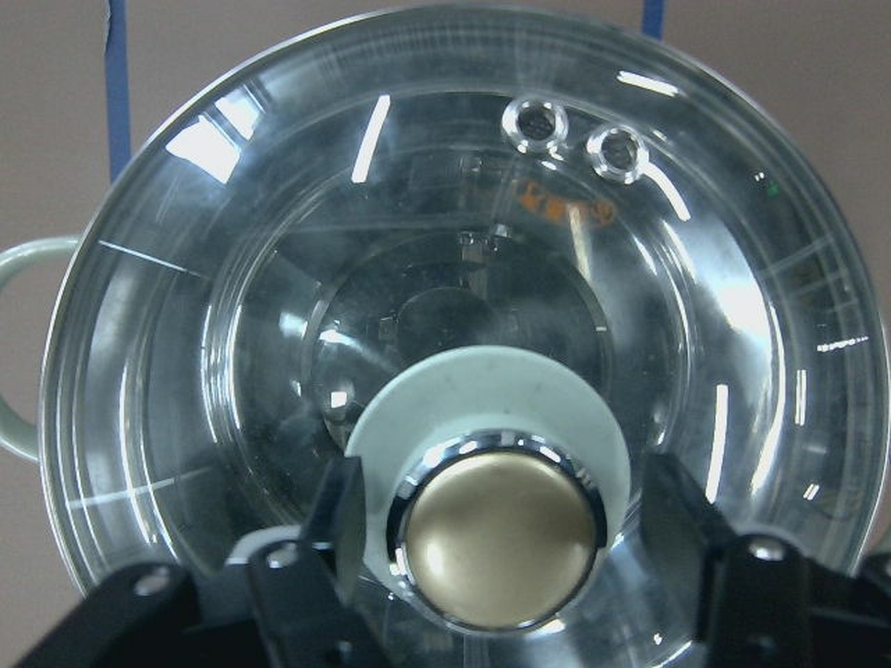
Input: Camera distance of the knob at <500, 544> in mm?
Output: 129 mm.
Input: Measure the width of the knob at <500, 544> from the image. (in mm)
Output: 37 mm.
